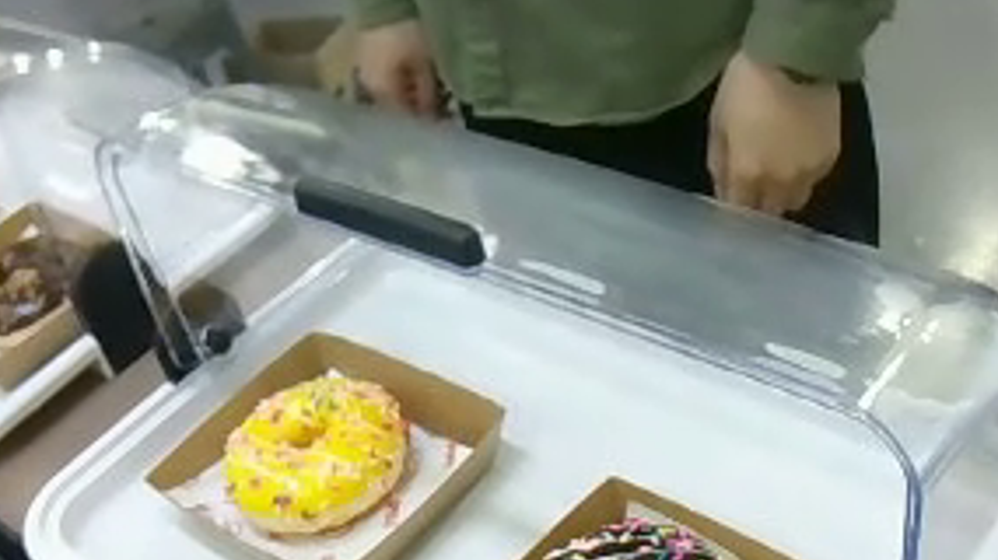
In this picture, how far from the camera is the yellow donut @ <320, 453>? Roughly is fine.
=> 61 centimeters
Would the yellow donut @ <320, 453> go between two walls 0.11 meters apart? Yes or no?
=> yes
